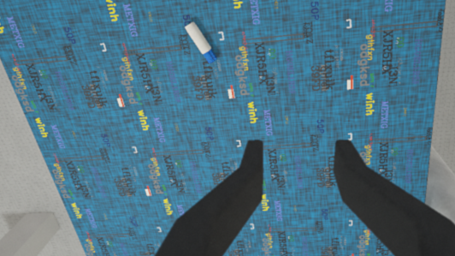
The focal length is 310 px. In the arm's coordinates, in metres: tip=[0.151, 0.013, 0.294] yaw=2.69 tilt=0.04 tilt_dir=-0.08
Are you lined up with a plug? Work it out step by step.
Plug: pixel (201, 42)
Going straight down, the gripper lands at: (289, 32)
Gap right in the image: about -0.110 m
Gap up in the image: about -0.010 m
Image right, in the arm's axes = (cos(yaw), sin(yaw)) = (cos(2.69), sin(2.69)) = (-0.900, 0.436)
Image up, in the arm's axes = (-sin(yaw), cos(yaw)) = (-0.436, -0.900)
Move = gap right * image right + gap up * image up = -0.110 * (-0.900, 0.436) + (-0.010) * (-0.436, -0.900) = (0.103, -0.039) m
New position = tip + move = (0.151, 0.013) + (0.103, -0.039) = (0.254, -0.026) m
Distance to move = sqrt(0.103^2 + (-0.039)^2) = 0.110 m
Lined up (within 0.02 m)? 0.110 >= 0.02, so no
